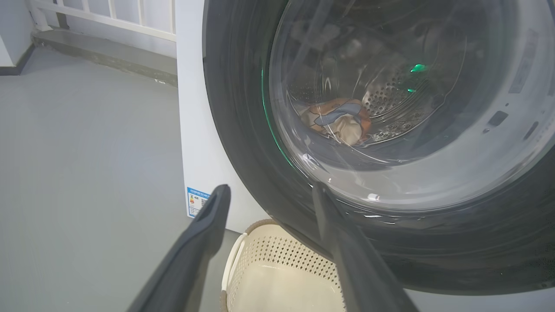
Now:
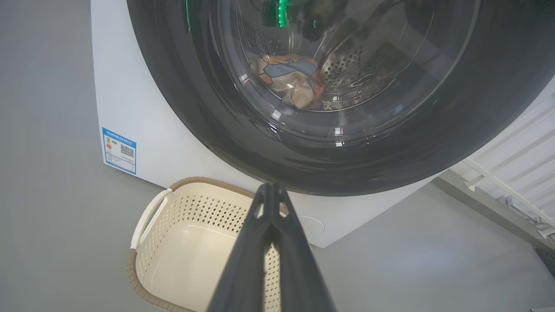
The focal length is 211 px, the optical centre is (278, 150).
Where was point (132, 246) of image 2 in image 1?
[223, 288]
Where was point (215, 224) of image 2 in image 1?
[284, 263]
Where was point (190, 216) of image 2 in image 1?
[262, 257]
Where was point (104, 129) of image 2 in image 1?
[188, 188]
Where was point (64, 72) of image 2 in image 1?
[147, 142]
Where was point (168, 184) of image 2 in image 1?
[241, 229]
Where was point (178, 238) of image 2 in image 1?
[254, 279]
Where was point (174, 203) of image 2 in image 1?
[249, 245]
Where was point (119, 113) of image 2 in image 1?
[199, 172]
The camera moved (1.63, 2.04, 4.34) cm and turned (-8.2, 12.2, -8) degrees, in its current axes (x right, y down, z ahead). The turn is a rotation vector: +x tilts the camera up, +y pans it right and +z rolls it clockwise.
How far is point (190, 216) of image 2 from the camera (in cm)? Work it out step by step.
Match in image 1: (262, 257)
Lens distortion: small
Corrected for the turn = (262, 257) rotated by (8.2, -12.2, 8) degrees = (205, 219)
Shift in x = 205 - 190 = 15 px
Pixels from centre = 205 - 278 = -73 px
Depth = (focal length × move right - pixels from centre × move ahead) / shift = (211 × 1.63 - (-73) × 4.34) / 15 = (343.93 - (-316.82)) / 15 = 660.75 / 15 = 44.0 cm
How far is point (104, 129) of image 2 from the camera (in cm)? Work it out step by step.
Match in image 1: (188, 188)
Lens distortion: too large to triangulate
Depth by eye ≈ 37.0 cm
